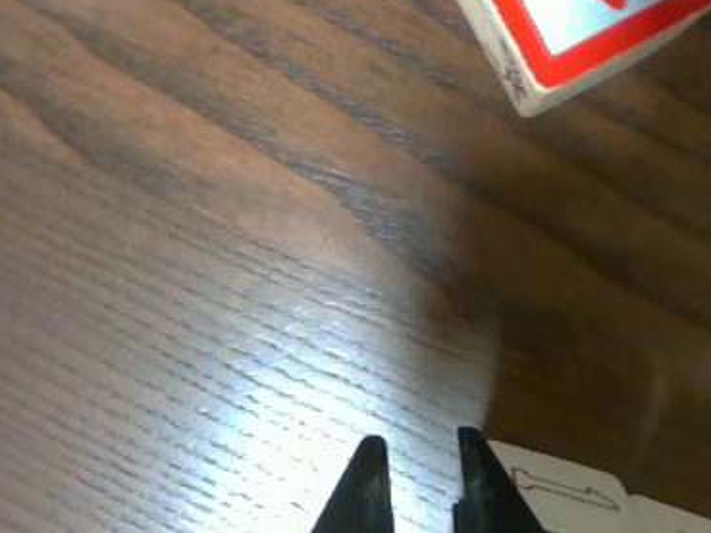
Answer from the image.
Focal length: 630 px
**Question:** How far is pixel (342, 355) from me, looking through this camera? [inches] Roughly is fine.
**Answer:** 5 inches

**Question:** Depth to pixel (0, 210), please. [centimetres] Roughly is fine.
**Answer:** 14 centimetres

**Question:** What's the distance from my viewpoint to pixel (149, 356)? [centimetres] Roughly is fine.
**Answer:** 13 centimetres

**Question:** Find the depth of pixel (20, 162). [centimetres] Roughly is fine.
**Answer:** 14 centimetres

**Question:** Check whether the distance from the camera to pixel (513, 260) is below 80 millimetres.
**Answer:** No

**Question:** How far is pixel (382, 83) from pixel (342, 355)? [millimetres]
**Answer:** 54 millimetres

